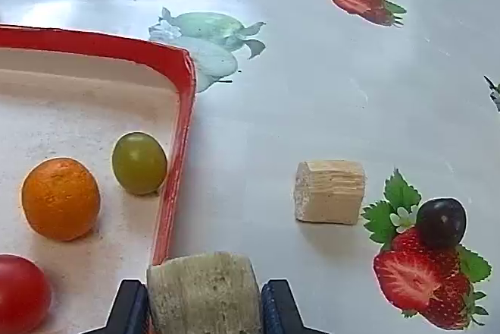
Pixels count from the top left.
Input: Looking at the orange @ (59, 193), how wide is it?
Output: 3 centimetres.
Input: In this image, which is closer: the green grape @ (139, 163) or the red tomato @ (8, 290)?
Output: The red tomato.
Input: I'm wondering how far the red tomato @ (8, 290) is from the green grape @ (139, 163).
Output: 8 centimetres.
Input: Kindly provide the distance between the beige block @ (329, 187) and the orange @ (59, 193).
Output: 12 centimetres.
